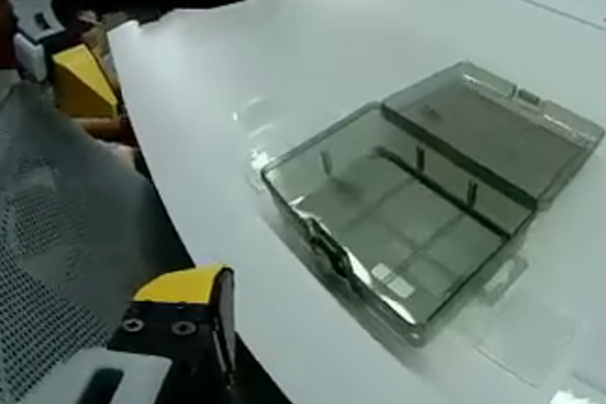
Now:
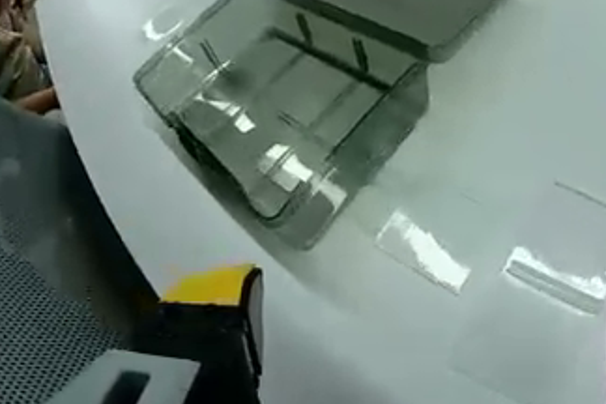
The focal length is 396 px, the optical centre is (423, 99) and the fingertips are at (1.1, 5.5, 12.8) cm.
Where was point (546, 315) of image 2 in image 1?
out of view
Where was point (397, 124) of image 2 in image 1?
[507, 259]
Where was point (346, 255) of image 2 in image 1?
[450, 353]
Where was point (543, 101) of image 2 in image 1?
out of view
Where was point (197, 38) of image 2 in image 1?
[320, 147]
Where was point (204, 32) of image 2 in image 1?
[327, 144]
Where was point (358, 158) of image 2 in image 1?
[477, 283]
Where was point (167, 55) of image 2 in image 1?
[293, 158]
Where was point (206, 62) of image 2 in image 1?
[321, 168]
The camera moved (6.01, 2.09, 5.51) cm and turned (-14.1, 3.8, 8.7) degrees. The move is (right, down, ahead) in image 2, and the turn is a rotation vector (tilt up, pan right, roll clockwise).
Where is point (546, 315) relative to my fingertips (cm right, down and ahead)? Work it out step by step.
In image 1: out of view, so can't triangulate
Estimated depth: about 15.6 cm
Right of the camera: about 5.7 cm
Down from the camera: about 10.0 cm
From the fingertips = (right, down, depth) - fingertips = (5.7, 10.0, 15.6) - (1.1, 5.5, 12.8) = (4.6, 4.5, 2.8) cm
If I closed now, would that point be between the fingertips? no
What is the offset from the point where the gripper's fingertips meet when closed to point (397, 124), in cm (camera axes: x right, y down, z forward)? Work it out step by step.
In image 1: (507, 259)
Lens distortion: too large to triangulate
Estimated depth: about 20.6 cm
Right of the camera = (x - centre x) * depth / focal length = (397 - 423) * 20.6 / 396 = -1.4 cm
Down from the camera = (y - centre y) * depth / focal length = (124 - 99) * 20.6 / 396 = 1.3 cm
From the fingertips = (right, down, depth) - fingertips = (-1.4, 1.3, 20.6) - (1.1, 5.5, 12.8) = (-2.5, -4.2, 7.8) cm
If I closed now, would that point be between the fingertips? no
